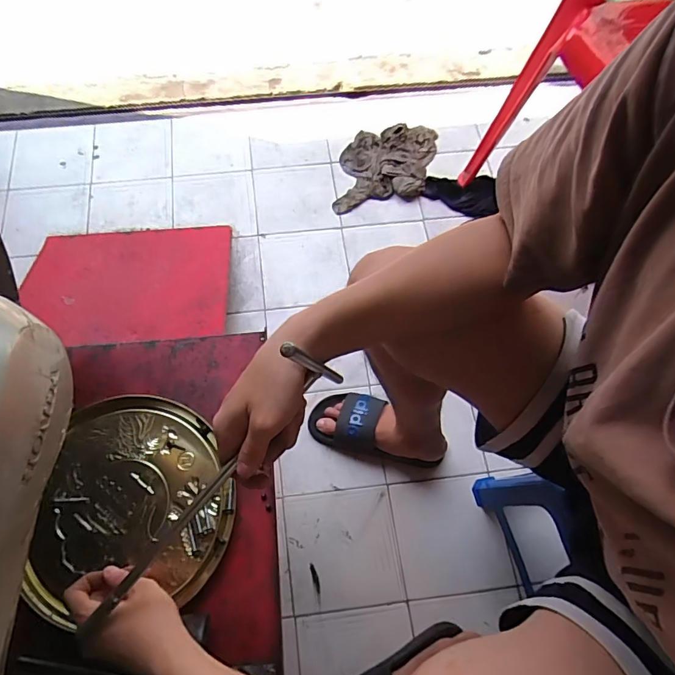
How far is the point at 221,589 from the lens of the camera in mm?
501

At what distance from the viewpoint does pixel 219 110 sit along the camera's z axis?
4.269ft

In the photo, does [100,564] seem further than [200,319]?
No

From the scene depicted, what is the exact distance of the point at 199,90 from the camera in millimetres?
1331

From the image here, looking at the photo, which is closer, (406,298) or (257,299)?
(406,298)

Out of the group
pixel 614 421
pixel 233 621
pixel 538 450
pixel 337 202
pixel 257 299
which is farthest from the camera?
pixel 337 202

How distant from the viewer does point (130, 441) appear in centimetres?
55.9

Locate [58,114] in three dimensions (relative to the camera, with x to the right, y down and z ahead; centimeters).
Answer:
(-76.9, -61.3, 126.1)

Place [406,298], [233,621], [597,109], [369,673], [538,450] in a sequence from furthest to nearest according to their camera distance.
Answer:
1. [369,673]
2. [538,450]
3. [233,621]
4. [406,298]
5. [597,109]

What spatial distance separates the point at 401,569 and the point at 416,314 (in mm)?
606

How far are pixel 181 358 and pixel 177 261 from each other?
0.440 metres

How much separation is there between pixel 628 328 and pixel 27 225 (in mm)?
1251

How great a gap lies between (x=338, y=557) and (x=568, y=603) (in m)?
0.450

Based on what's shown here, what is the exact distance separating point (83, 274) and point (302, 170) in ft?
1.923

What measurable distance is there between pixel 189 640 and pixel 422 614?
54.9cm

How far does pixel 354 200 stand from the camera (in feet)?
3.766

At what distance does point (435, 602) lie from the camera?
0.801 metres

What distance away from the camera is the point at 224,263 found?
39.37 inches

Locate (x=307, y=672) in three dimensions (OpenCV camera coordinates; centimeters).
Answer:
(-5.1, 55.5, 73.9)

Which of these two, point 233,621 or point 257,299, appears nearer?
point 233,621

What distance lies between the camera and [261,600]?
502 mm

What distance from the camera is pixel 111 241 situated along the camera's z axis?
3.454 ft

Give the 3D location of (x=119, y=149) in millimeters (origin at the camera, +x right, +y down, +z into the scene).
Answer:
(-568, -488, 1195)
